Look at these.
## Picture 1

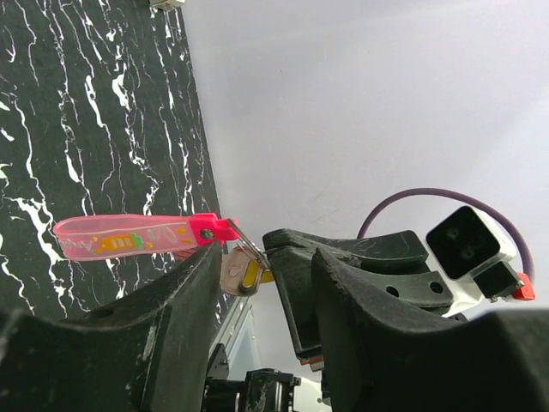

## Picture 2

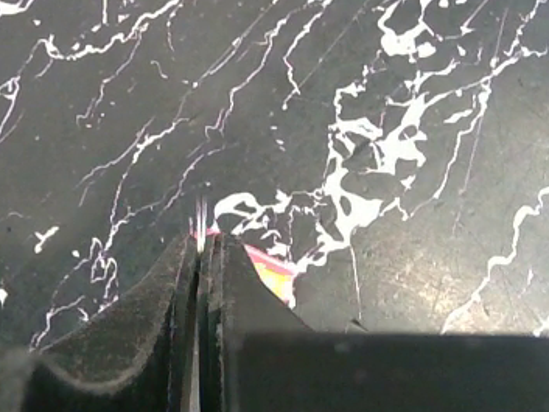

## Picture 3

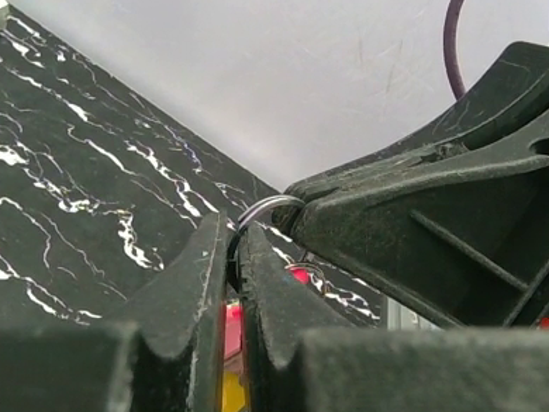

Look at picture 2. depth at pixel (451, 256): 0.259 meters
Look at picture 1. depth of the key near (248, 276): 0.163 meters
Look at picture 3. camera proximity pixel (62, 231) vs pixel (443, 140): pixel (443, 140)
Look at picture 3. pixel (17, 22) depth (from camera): 0.625 meters
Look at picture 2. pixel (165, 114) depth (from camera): 0.299 meters
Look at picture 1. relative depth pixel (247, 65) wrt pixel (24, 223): 0.363 meters
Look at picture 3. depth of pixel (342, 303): 0.615 meters
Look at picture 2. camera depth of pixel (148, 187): 0.292 meters
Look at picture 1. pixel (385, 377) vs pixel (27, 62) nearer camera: pixel (385, 377)
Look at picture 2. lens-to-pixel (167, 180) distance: 0.291 meters
